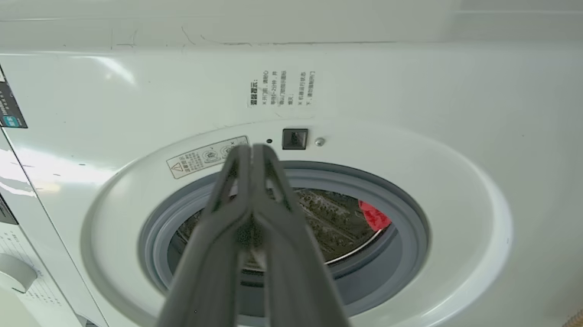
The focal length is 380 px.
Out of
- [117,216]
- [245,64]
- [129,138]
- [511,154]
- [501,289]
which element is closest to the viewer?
[245,64]

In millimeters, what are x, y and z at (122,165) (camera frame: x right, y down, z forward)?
(-148, 2, 315)

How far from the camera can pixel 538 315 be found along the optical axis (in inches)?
22.88

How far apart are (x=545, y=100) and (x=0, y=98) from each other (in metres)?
0.421

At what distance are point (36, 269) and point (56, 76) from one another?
0.946 feet

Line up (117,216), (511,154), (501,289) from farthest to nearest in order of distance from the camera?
(501,289) → (117,216) → (511,154)

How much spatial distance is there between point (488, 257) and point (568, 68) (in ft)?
0.861

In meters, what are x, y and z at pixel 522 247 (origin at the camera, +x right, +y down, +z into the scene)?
(0.253, 0.092, 0.450)

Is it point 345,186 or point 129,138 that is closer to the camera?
point 129,138

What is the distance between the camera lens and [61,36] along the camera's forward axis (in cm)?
25.0

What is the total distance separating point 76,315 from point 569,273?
2.095ft

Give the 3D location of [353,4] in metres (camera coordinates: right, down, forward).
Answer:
(0.051, -0.132, 0.312)

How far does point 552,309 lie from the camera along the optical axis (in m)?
0.570

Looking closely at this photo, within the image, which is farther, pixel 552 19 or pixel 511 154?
pixel 511 154

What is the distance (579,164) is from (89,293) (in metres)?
0.549

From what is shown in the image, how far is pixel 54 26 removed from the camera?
26.0 cm

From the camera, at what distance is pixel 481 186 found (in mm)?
393

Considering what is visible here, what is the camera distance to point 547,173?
1.209ft

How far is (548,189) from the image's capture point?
1.260 ft

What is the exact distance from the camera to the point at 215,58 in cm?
25.4

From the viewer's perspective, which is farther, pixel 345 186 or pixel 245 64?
pixel 345 186

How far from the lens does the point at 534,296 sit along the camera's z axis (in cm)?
53.6

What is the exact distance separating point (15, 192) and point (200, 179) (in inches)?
6.88
